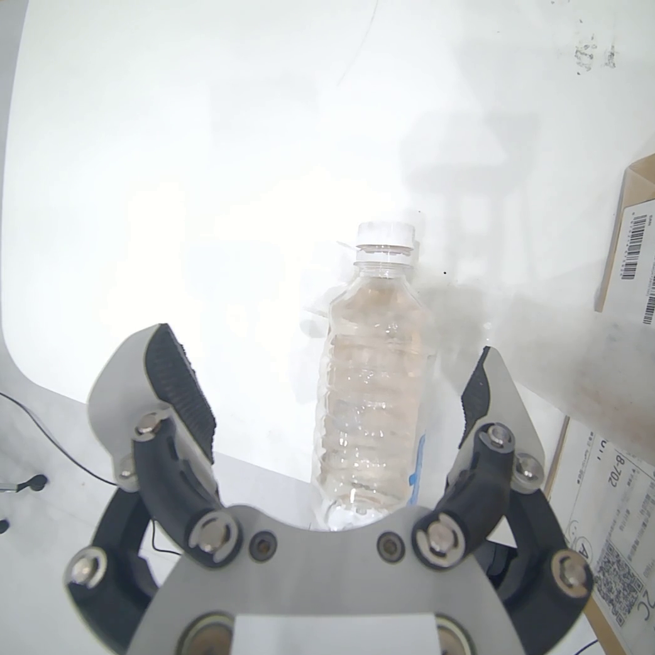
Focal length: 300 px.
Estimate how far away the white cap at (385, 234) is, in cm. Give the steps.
Real size ≈ 2.9 cm
Endpoints: (357, 233), (413, 236)
Size in pixels = √((413 − 357)² + (236 − 233)²) = 56 px
Depth = focal length × real size / size in pixels = 300 × 2.9 / 56 = 15.5 cm
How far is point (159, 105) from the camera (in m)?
0.194
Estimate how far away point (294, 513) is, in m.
0.933
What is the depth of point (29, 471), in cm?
115.4
